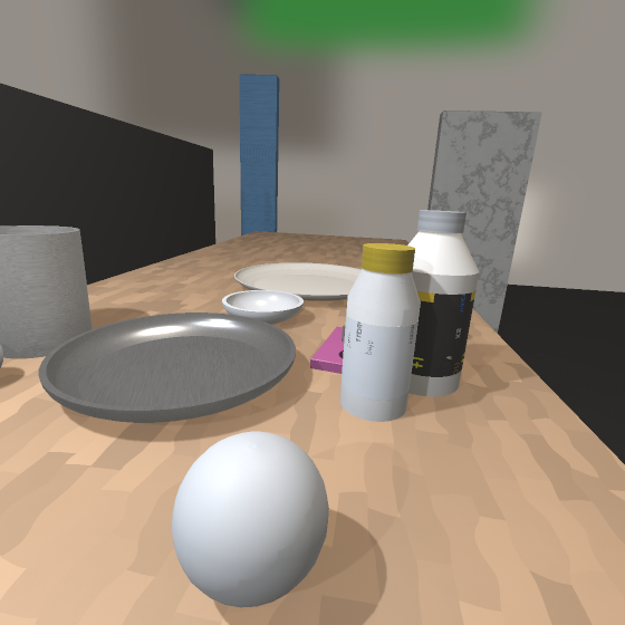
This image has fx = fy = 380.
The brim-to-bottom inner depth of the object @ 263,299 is 18 mm.
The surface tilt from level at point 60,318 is 89°.
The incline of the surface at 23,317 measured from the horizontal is 89°.
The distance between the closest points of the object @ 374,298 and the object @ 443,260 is 7 mm.
